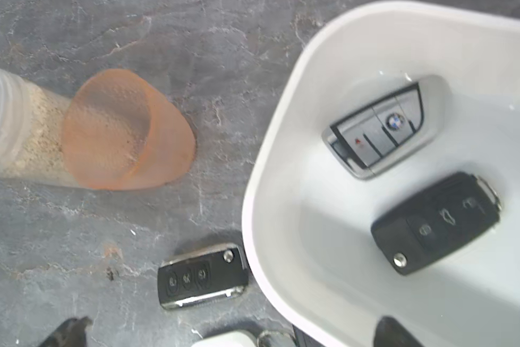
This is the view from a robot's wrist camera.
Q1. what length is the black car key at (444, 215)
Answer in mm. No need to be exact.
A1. Around 66 mm, longest side.

